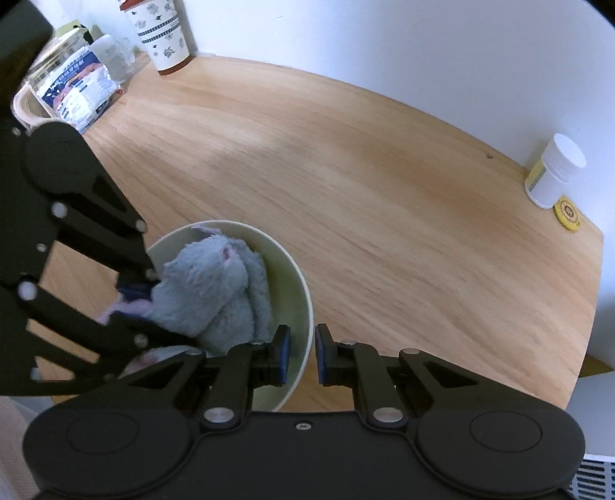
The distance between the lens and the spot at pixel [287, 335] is 4.6 inches.
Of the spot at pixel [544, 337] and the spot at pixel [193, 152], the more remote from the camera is the spot at pixel [193, 152].
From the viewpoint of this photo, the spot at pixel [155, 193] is 10.5 inches away.
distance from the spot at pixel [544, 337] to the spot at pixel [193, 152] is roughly 15.2 inches
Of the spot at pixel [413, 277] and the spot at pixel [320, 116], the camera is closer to the spot at pixel [413, 277].
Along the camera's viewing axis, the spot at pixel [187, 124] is 12.0 inches out.
